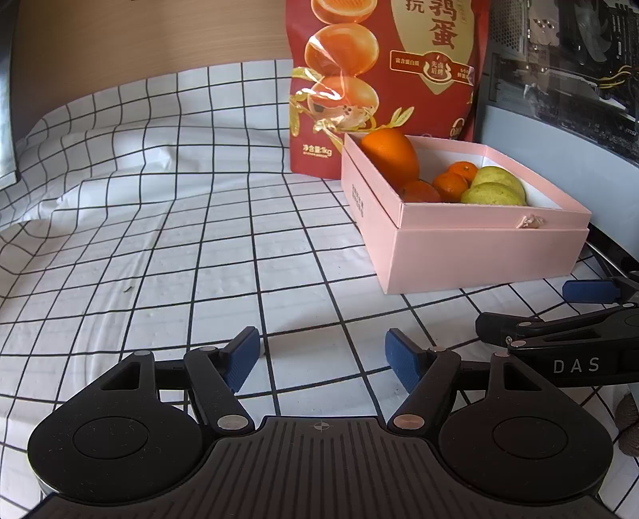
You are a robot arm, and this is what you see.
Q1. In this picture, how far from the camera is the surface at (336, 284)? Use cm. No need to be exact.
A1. 21 cm

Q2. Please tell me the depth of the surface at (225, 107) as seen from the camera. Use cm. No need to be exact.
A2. 37 cm

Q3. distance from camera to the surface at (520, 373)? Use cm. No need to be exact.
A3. 7 cm

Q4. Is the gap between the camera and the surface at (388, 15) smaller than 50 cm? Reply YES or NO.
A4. YES

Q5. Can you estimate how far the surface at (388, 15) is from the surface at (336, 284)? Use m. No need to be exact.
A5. 0.31 m

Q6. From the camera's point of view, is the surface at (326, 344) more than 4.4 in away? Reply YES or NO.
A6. YES

